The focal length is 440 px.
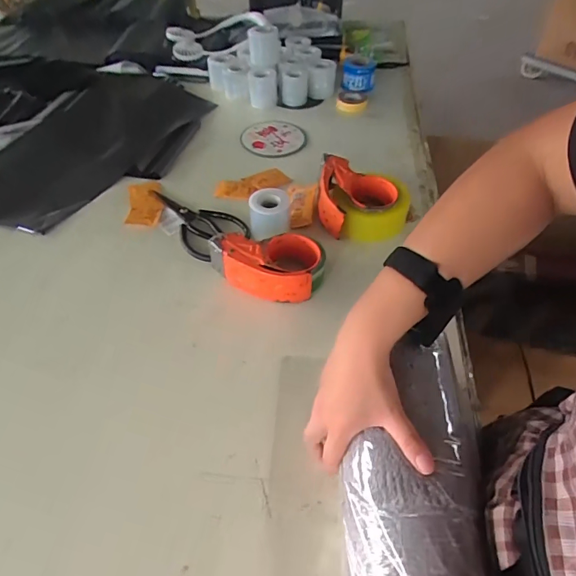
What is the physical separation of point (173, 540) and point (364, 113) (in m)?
0.962

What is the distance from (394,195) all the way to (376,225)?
5.8 cm

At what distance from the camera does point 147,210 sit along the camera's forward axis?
2.476 ft

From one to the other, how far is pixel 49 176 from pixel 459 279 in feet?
2.587

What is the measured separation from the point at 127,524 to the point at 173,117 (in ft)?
3.346

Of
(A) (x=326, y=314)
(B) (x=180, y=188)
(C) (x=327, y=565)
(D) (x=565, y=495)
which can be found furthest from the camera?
(B) (x=180, y=188)

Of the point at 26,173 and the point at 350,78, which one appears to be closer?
the point at 26,173

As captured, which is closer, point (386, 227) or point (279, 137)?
point (386, 227)

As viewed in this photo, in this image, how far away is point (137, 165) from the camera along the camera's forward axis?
2.704 feet

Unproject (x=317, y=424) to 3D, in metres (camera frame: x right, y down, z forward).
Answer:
(0.029, 0.135, 0.432)

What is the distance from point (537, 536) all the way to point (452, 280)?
0.642 ft

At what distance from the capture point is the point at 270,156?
2.987ft

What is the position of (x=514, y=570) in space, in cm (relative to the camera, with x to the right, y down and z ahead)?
(16.2, 20.2, 31.3)

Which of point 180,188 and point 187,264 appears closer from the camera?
point 187,264

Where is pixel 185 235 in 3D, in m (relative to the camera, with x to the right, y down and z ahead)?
(-0.169, -0.086, 0.721)

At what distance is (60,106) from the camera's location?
87.3 centimetres

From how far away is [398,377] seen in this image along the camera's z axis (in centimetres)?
42.6

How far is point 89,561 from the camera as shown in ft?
1.381

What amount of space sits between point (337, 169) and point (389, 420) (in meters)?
0.498

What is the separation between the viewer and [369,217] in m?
0.707

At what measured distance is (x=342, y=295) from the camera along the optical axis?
2.229 feet

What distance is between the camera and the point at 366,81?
1112 mm

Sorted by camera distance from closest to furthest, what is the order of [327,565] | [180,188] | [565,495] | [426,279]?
[565,495]
[426,279]
[327,565]
[180,188]
